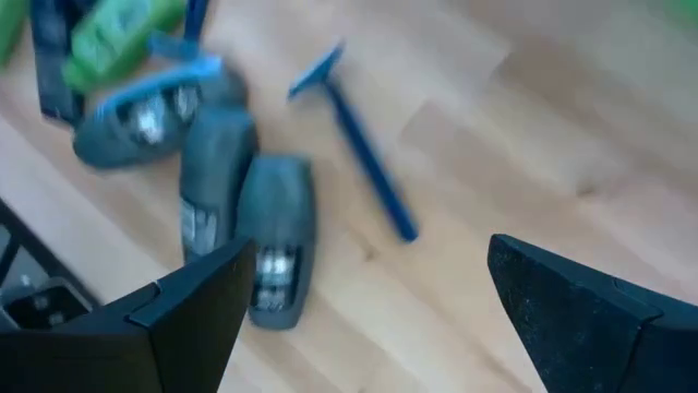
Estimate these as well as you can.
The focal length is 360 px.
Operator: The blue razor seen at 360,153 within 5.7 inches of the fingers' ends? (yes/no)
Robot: Yes.
